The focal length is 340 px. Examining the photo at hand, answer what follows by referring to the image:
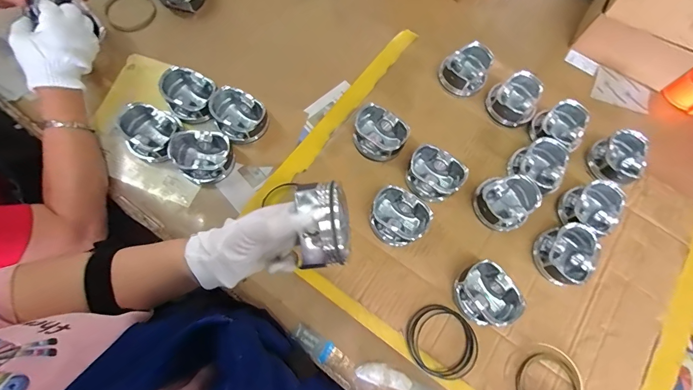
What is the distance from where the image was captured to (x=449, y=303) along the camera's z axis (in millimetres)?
500

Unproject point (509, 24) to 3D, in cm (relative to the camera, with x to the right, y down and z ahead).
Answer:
(37.3, -38.9, 78.6)

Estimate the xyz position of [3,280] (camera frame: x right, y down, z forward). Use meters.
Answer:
(-0.285, 0.071, 0.285)

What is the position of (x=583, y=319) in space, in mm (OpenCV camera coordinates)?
(350, 184, 506)

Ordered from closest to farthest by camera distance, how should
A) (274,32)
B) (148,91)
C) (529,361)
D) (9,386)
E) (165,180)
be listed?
1. (9,386)
2. (529,361)
3. (165,180)
4. (148,91)
5. (274,32)

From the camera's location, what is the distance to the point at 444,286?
50.4 centimetres

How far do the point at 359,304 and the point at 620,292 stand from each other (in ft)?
1.313

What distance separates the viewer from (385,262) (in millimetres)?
507

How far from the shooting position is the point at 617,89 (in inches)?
25.66

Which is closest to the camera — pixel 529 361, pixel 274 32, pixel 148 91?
pixel 529 361

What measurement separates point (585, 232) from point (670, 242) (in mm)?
155

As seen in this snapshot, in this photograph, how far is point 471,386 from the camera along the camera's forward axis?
0.472 metres

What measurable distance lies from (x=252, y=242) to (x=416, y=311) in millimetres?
299

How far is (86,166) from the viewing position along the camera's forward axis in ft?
1.601

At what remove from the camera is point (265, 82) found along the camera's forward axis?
2.400 feet

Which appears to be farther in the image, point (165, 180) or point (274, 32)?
point (274, 32)

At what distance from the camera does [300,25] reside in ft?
2.273

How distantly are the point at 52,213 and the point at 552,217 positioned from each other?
724 millimetres

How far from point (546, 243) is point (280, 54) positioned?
60.1 cm

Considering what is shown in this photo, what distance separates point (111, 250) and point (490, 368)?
1.593 feet

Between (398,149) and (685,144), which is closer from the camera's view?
(398,149)

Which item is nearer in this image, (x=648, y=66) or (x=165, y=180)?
(x=165, y=180)

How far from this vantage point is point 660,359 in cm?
49.8
